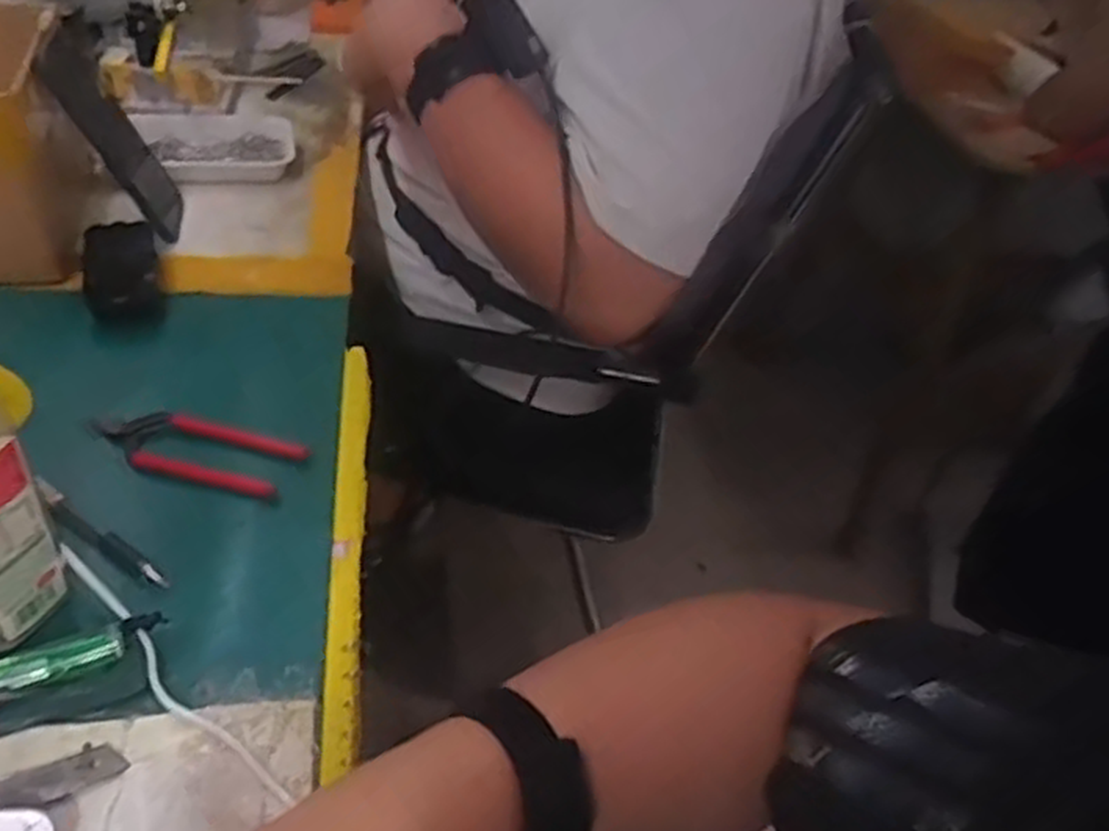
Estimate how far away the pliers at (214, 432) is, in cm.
55.8
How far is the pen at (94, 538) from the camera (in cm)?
50.6
